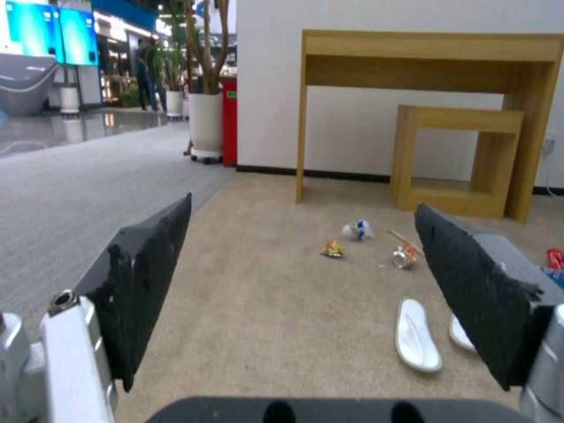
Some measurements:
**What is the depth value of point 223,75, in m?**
roughly 2.32 m

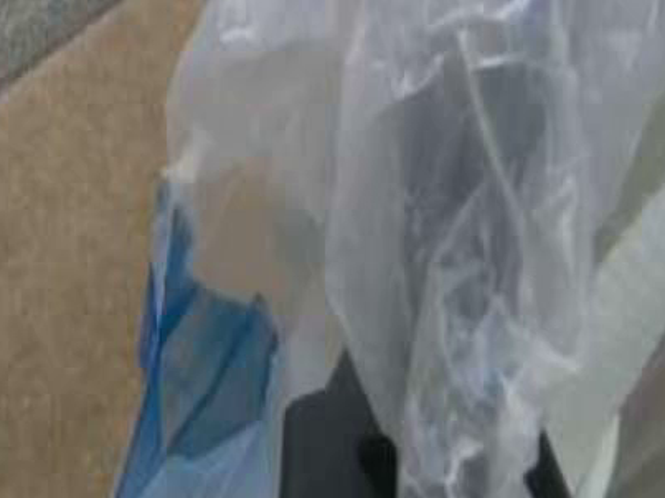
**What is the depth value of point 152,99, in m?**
roughly 0.60 m

